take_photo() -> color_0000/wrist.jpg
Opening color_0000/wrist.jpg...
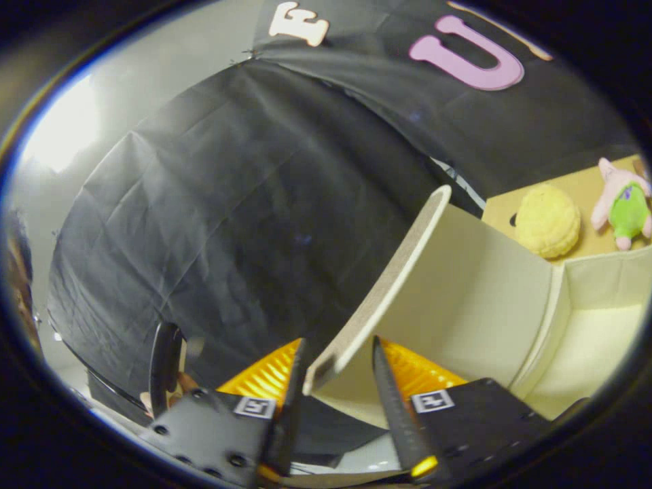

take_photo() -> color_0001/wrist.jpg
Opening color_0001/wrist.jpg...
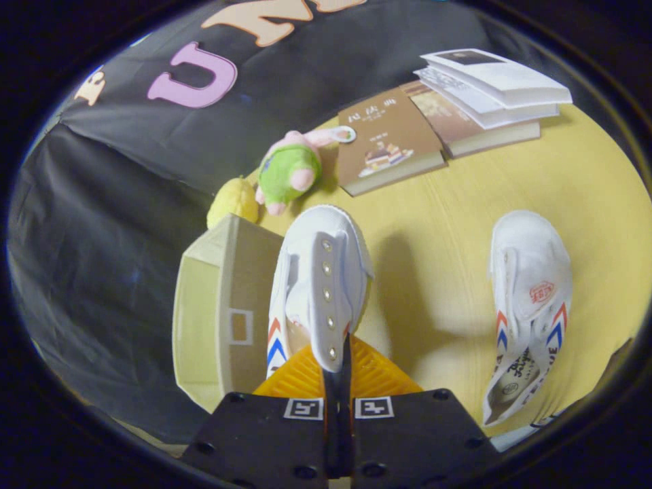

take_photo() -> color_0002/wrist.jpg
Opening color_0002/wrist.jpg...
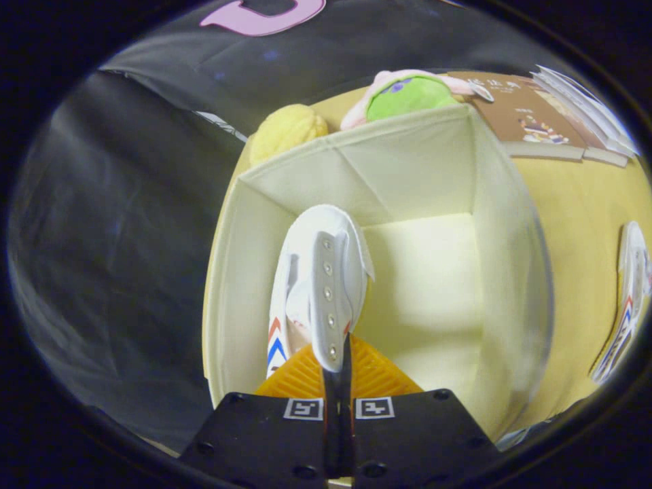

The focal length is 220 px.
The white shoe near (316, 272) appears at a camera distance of 4.6 inches.
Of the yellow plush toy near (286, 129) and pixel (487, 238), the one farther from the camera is the yellow plush toy near (286, 129).
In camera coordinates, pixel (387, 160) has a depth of 5.7 inches.
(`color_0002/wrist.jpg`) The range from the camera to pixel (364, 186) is 7.1 inches.
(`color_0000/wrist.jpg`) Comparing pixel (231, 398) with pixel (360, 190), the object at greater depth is pixel (360, 190).
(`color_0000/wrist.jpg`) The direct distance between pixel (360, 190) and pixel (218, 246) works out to 17.4 inches.
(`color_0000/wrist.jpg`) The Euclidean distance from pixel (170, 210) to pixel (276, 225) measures 13.8 inches.
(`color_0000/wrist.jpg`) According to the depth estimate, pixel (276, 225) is 23.1 inches from the camera.
